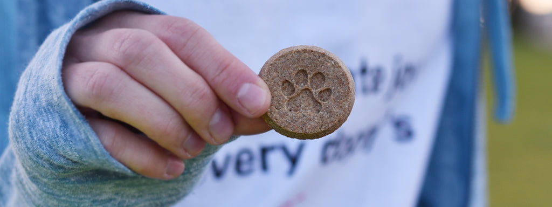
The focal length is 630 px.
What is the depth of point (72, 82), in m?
0.206
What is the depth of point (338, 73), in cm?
23.3
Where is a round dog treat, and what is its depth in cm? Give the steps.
Position in the image: (307, 92)
Opposite edges: (292, 47), (322, 136)
Span in pixels = sqrt((322 - 292)**2 + (136 - 47)**2) = 94 px
Physical span ~ 3.5 cm
Distance = focal length * physical span / span in pixels = 630 * 3.5 / 94 = 23.5 cm
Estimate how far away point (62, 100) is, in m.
0.206
